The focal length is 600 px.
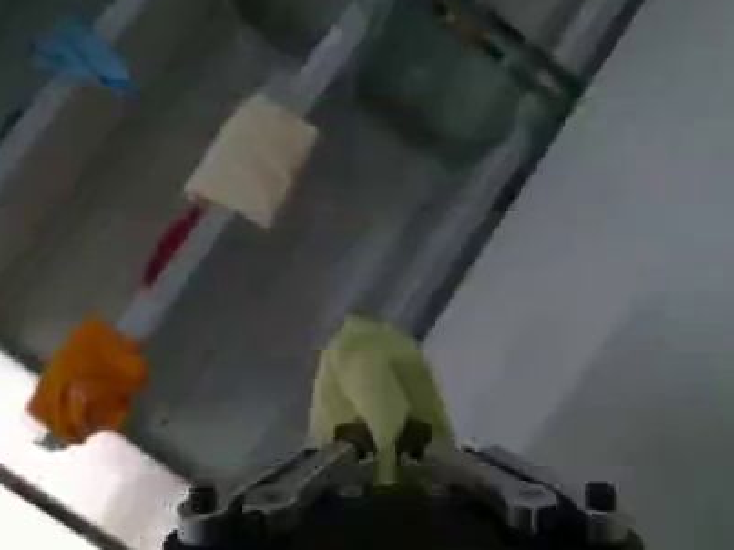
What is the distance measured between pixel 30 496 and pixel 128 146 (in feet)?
2.633

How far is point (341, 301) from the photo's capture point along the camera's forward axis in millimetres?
1385

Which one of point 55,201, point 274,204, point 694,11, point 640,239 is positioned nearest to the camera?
point 640,239

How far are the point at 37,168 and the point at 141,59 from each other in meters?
0.311

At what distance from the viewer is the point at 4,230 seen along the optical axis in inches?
44.08

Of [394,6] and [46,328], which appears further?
[46,328]

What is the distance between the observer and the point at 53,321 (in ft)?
4.275

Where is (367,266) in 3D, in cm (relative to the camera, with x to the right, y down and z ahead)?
(-0.2, -1.9, 139.8)

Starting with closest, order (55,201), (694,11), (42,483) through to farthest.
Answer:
(694,11) → (55,201) → (42,483)

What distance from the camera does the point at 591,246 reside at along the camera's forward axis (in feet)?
1.298

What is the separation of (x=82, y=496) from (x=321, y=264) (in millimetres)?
815

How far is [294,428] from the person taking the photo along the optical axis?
3.901 feet

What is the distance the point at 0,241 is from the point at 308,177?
649 millimetres

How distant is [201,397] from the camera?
131.9 centimetres

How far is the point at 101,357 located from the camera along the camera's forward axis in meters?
0.927

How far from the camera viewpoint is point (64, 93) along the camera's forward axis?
996 mm

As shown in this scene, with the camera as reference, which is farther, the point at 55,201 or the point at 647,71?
the point at 55,201

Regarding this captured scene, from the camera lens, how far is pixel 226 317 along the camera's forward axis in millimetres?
1335

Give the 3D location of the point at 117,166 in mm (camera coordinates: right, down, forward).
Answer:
(-568, -246, 1339)

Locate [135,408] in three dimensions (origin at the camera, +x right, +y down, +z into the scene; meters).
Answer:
(-0.510, 0.295, 1.297)

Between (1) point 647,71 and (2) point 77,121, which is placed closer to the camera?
(1) point 647,71

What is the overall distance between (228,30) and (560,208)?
1.165 meters

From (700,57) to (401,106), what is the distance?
0.938m
